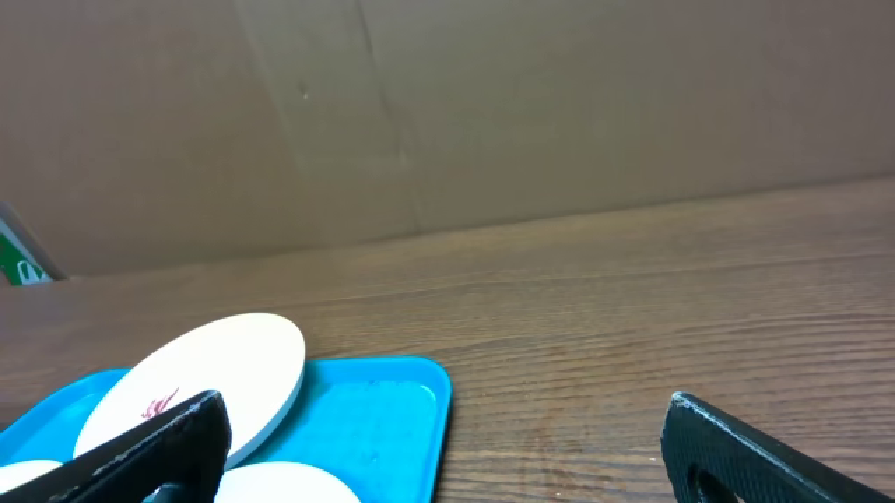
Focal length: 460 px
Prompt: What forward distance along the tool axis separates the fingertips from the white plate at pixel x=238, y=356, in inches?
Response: 10.9

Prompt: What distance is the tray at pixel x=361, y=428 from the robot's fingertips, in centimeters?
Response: 27.5

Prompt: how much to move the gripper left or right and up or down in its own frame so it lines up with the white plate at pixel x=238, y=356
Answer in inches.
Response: 7.8 to the left; 8.0 down

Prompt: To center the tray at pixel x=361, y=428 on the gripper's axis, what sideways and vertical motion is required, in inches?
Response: 2.5 to the left; 7.7 down

